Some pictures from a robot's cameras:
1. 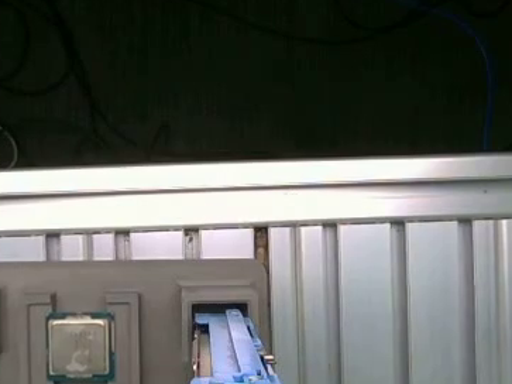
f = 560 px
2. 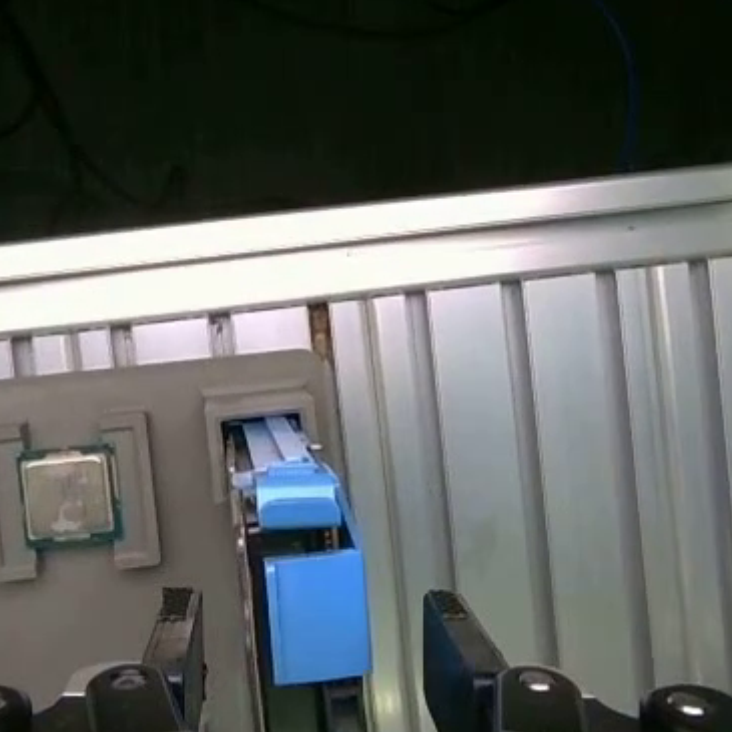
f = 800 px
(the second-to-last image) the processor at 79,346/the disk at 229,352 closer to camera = The disk.
